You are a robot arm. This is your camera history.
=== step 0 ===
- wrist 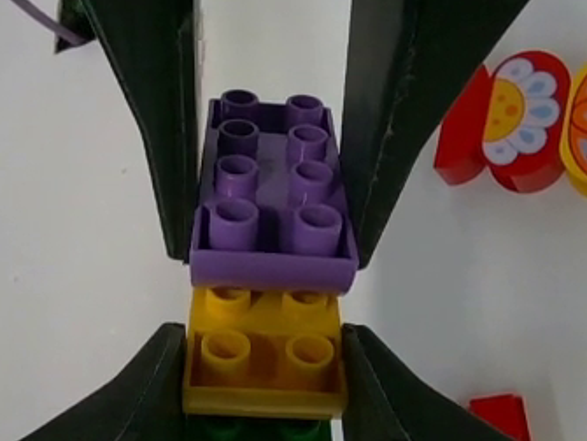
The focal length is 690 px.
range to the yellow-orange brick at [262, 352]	0.134m
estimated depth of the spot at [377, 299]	0.374m
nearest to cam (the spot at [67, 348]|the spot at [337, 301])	the spot at [337, 301]
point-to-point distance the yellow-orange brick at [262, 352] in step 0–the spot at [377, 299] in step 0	0.247m
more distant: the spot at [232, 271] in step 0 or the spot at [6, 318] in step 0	the spot at [6, 318] in step 0
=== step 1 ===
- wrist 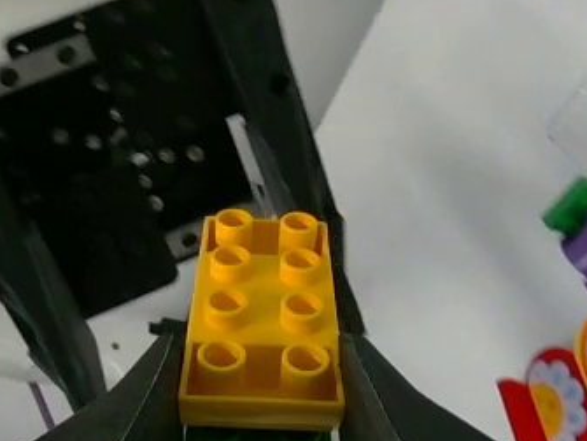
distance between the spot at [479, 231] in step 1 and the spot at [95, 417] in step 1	0.453m
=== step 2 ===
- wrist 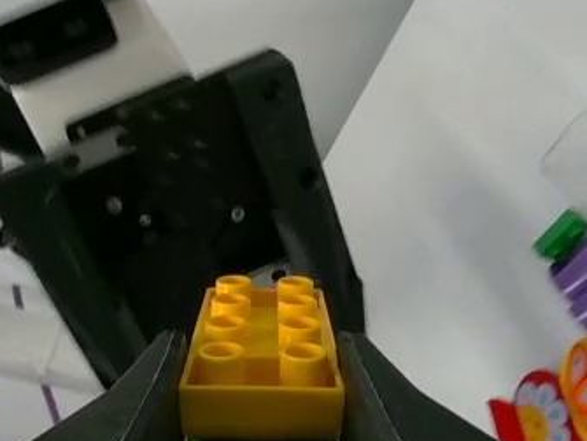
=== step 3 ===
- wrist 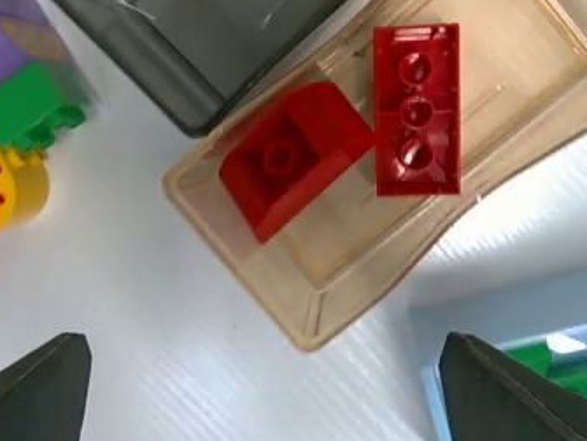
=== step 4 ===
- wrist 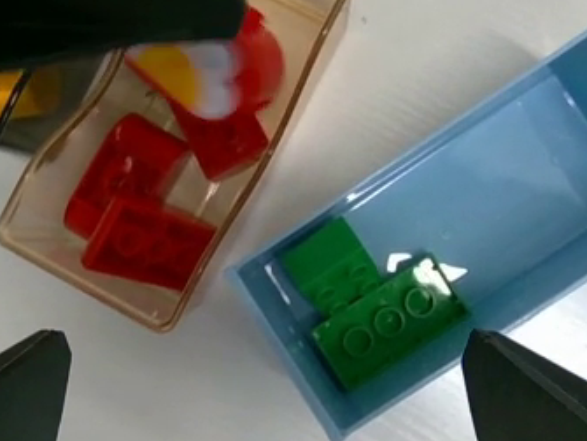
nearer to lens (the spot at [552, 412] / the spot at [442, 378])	the spot at [552, 412]
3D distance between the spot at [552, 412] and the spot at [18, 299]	0.282m
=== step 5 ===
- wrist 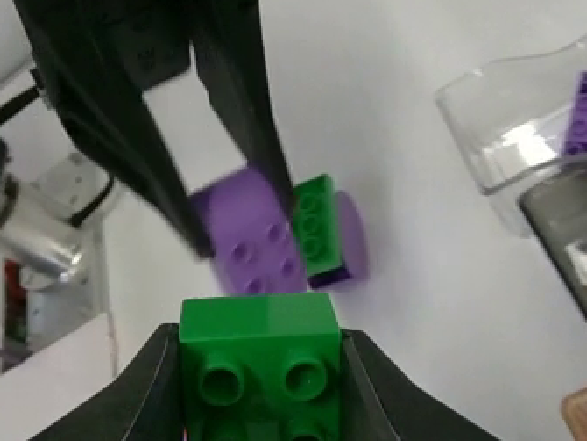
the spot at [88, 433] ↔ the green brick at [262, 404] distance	0.052m
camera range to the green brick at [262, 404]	0.134m
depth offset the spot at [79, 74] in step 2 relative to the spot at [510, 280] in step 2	-0.260m
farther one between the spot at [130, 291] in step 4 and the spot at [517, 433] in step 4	the spot at [130, 291] in step 4
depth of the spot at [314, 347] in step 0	0.135m
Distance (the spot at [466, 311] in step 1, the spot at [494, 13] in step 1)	0.243m
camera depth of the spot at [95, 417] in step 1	0.094m
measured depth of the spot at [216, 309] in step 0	0.138m
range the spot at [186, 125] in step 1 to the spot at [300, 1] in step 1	0.625m
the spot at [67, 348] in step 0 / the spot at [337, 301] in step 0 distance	0.356m
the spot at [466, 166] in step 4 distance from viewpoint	0.315m
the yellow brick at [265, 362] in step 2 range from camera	0.132m
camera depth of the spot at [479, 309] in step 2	0.515m
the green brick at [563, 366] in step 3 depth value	0.290m
